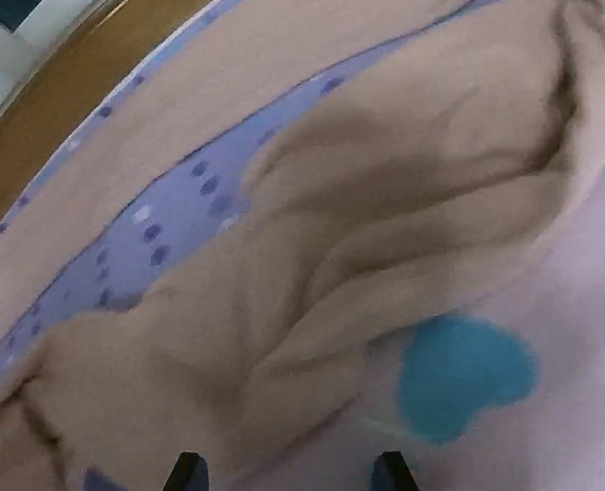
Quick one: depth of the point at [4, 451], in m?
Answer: Approximately 0.17 m.
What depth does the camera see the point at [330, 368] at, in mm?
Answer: 129 mm from the camera.
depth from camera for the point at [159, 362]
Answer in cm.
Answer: 17 cm from the camera.
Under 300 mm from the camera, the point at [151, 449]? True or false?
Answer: true
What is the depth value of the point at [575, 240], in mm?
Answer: Maybe 120 mm.
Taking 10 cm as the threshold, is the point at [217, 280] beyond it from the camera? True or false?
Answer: true
